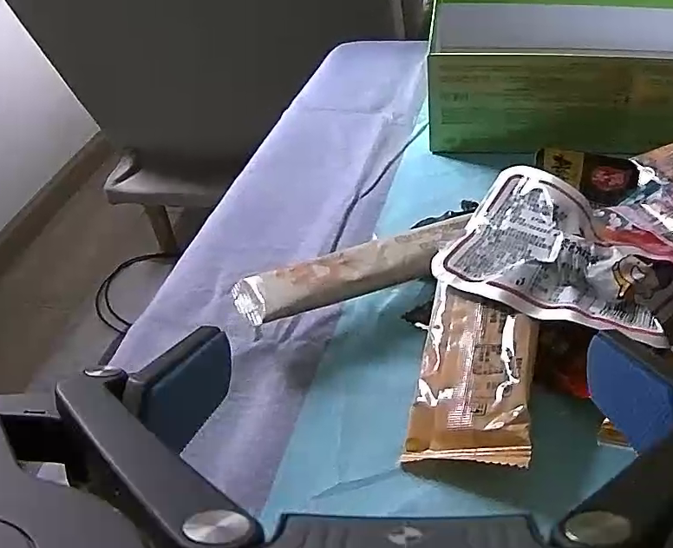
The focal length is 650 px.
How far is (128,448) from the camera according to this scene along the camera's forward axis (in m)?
0.080

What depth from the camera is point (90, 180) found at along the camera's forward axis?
1.487 meters

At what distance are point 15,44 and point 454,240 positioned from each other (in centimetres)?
121.5

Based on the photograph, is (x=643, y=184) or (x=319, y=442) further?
(x=643, y=184)

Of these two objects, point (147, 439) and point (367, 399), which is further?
point (367, 399)

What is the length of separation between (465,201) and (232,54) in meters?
0.578

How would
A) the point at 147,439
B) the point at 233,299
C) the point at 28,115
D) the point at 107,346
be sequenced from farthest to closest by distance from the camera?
the point at 28,115 → the point at 107,346 → the point at 233,299 → the point at 147,439

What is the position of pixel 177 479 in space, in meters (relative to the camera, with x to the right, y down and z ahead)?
(-0.019, 0.025, 0.074)

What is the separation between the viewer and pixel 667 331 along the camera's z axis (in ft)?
0.761

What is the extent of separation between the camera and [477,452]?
0.218 m

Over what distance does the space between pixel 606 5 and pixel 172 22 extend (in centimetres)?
53.4

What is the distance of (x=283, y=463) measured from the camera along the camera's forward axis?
23.5cm

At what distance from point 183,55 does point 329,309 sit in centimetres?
64.4

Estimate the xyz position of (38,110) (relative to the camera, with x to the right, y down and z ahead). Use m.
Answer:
(-0.650, -0.329, 1.270)

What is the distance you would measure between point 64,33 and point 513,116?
0.692m

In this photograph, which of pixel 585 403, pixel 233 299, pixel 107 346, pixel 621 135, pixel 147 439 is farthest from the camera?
pixel 107 346

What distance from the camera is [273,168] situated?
0.411 m

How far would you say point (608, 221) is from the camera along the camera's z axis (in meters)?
0.268

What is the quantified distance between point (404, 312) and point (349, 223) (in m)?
0.080

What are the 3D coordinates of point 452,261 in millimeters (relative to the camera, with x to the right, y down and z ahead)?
(48, -5, 270)

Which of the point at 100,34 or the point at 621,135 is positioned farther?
the point at 100,34

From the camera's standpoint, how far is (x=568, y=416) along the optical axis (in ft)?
0.767

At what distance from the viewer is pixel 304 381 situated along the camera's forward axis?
10.53 inches
